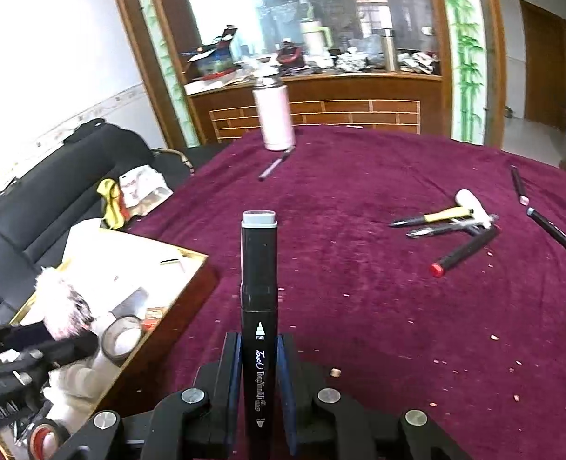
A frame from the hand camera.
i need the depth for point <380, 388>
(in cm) 19.8cm
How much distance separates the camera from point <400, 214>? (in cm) 37.7cm
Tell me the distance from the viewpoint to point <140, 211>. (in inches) 44.5in
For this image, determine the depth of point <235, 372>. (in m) 0.088m
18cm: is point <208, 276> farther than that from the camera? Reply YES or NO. YES
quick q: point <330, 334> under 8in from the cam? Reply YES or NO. NO
